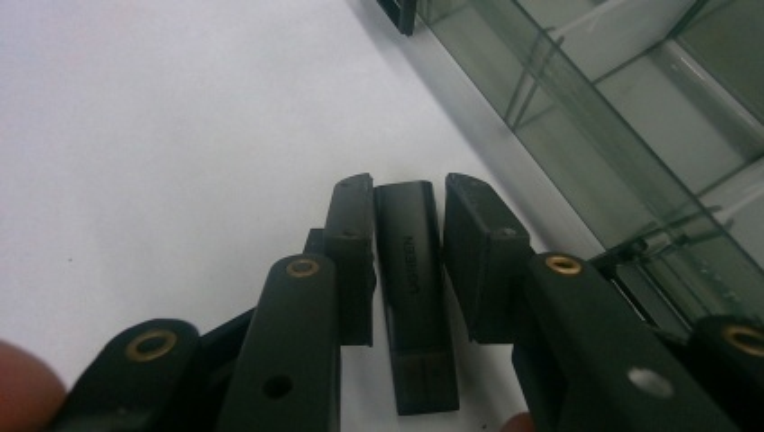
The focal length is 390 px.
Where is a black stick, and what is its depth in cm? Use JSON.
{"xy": [413, 297], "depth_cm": 9.7}
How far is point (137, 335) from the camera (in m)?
0.062
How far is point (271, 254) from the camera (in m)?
0.117
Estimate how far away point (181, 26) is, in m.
0.144
